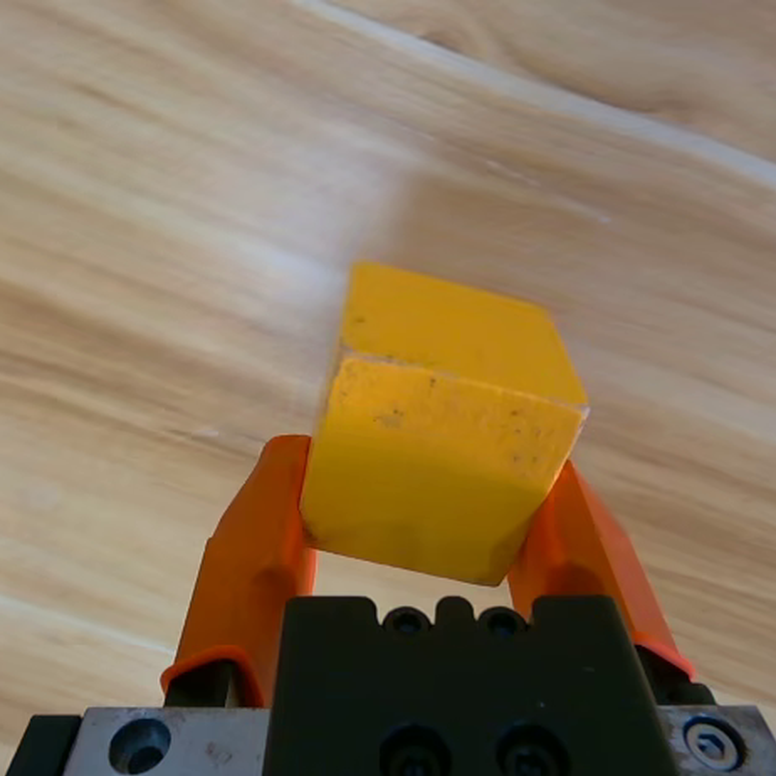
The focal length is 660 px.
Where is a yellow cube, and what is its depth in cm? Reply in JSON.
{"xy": [442, 440], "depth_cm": 10.9}
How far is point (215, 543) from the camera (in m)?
0.109
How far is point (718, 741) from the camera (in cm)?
7.9
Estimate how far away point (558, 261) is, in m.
0.165
